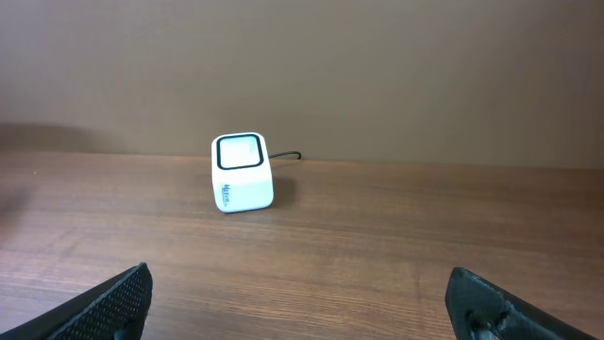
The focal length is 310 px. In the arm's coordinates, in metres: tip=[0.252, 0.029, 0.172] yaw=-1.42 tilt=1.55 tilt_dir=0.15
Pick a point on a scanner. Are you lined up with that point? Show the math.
Scanner: pixel (243, 172)
Where the gripper would land if it went straight down: below the image
Gap right in the image ≈ -0.089 m
Gap up in the image ≈ 0.338 m
Image right, in the arm's axes = (cos(yaw), sin(yaw)) = (cos(-1.42), sin(-1.42)) = (0.150, -0.989)
Image up, in the arm's axes = (-sin(yaw), cos(yaw)) = (0.989, 0.150)
Move = gap right × image right + gap up × image up = -0.089 × (0.150, -0.989) + 0.338 × (0.989, 0.150) = (0.321, 0.139) m
Goal = tip + move = (0.252, 0.029) + (0.321, 0.139) = (0.573, 0.168) m
Length of the move = √(0.321² + 0.139²) = 0.350 m
Lined up (within 0.02 m)? 0.350 ≥ 0.02, so no
